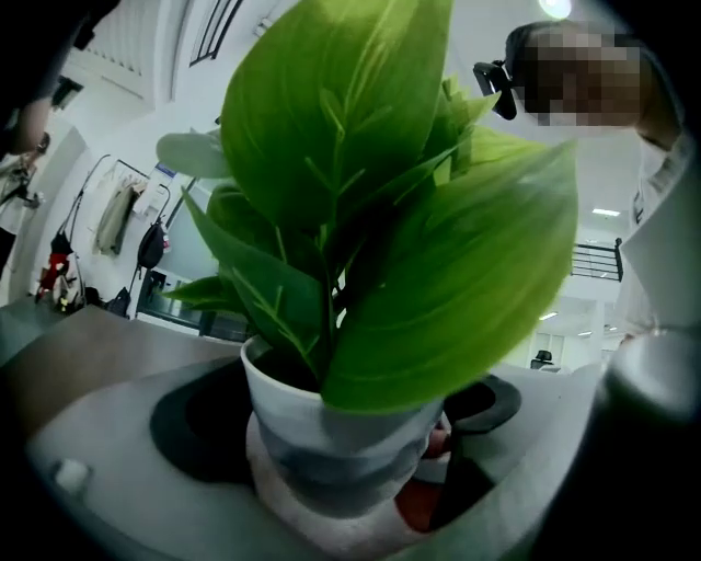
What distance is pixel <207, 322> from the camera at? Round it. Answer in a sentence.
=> Seen from the camera, pixel <207, 322> lies at a depth of 1.9 m.
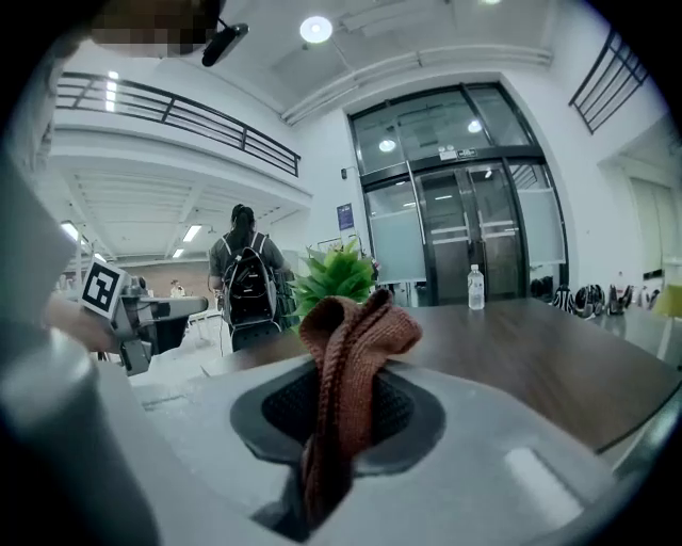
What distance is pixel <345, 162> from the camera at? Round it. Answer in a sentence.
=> Seen from the camera, pixel <345, 162> lies at a depth of 2.7 m.
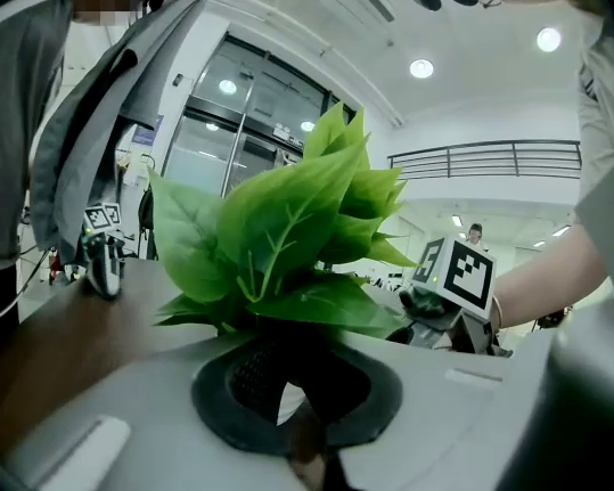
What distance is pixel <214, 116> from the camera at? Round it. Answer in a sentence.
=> Seen from the camera, pixel <214, 116> lies at a depth of 2.0 m.
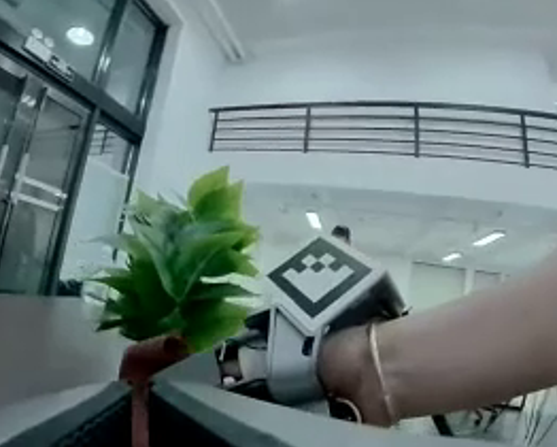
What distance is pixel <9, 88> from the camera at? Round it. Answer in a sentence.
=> Seen from the camera, pixel <9, 88> lies at a depth of 2.0 m.
